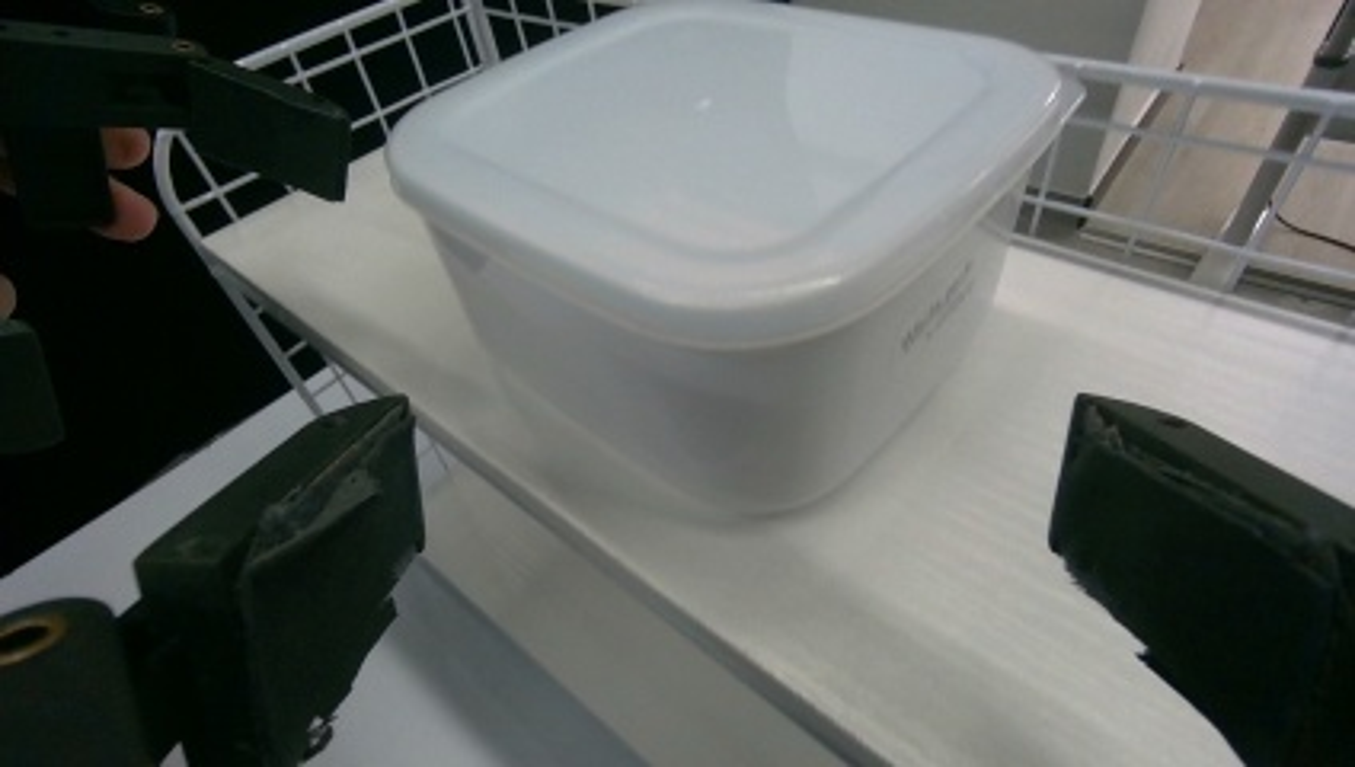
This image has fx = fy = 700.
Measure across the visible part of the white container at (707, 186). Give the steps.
Physical span ~ 13.7 cm
Edges: (475, 81), (972, 329)
Span in the image = sqrt((972 - 475)**2 + (329 - 81)**2) = 555 px
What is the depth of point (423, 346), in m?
0.204
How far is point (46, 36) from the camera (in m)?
0.149
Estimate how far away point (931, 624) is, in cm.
12.8
